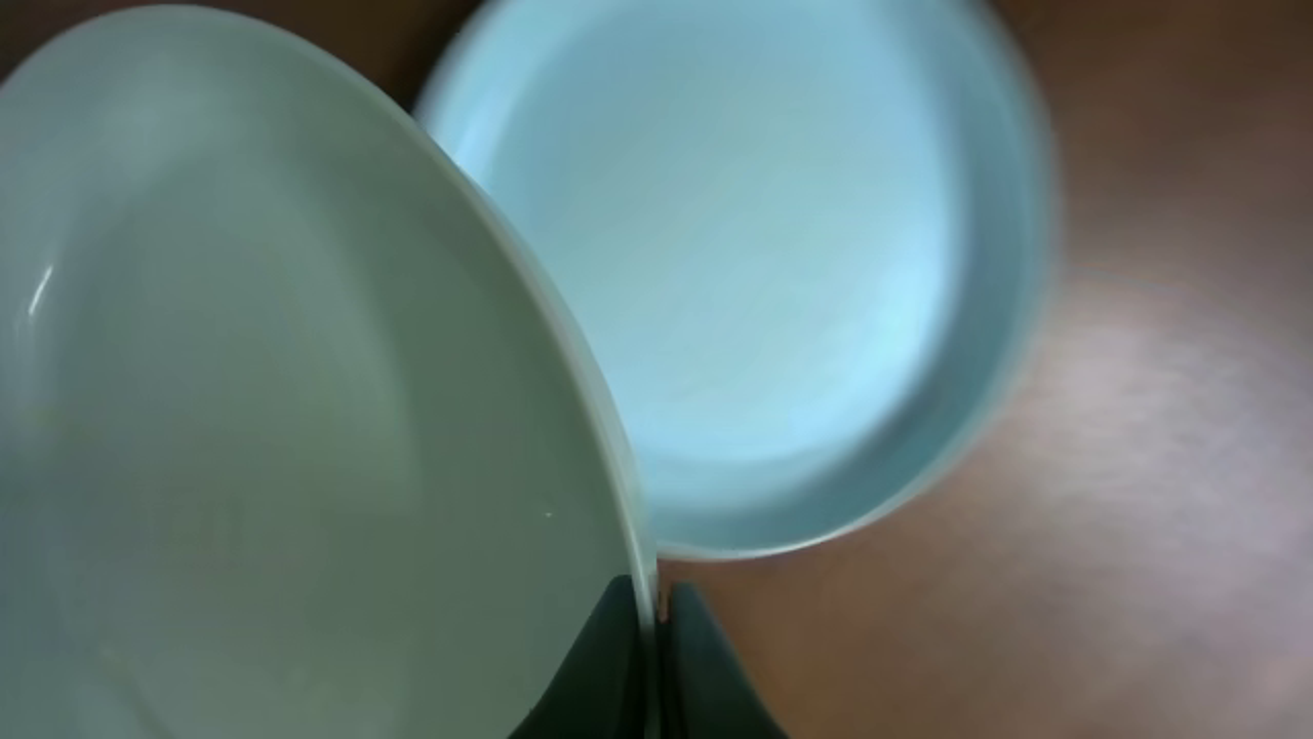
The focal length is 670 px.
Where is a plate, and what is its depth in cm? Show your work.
Position in the image: (760, 163)
Endpoints: (579, 319), (1020, 70)
Apparent span = √((1020 - 579)² + (319 - 70)²) = 506 px
True span ≈ 16.4 cm
Distance = focal length · true span / apparent span = 670 · 16.4 / 506 = 21.7 cm
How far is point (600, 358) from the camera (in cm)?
22.0
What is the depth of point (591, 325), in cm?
21.9
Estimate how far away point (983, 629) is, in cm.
23.7
